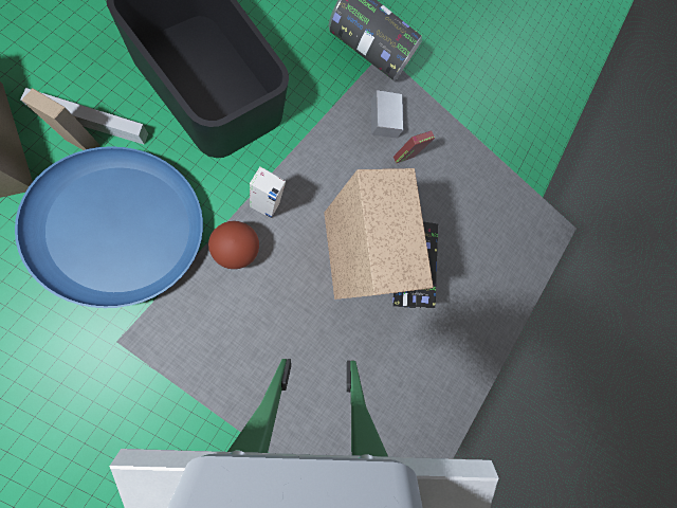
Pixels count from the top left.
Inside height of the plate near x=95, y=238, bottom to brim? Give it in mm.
19
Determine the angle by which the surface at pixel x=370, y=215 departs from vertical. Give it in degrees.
90
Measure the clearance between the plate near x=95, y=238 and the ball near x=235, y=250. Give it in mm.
10
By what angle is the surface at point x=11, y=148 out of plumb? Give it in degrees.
0
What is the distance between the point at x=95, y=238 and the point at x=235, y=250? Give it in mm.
163
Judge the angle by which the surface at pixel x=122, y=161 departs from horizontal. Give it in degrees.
36
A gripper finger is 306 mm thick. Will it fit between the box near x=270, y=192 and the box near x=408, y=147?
No.
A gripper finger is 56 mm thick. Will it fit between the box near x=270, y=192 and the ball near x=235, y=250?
No.
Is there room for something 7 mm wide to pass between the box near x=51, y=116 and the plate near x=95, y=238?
No.
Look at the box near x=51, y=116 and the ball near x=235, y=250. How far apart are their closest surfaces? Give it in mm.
170
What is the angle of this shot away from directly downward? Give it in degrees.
17
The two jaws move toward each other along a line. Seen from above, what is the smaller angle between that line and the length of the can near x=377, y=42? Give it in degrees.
30
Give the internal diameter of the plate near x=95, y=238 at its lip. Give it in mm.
178
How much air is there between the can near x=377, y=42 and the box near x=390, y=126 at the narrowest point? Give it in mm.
24
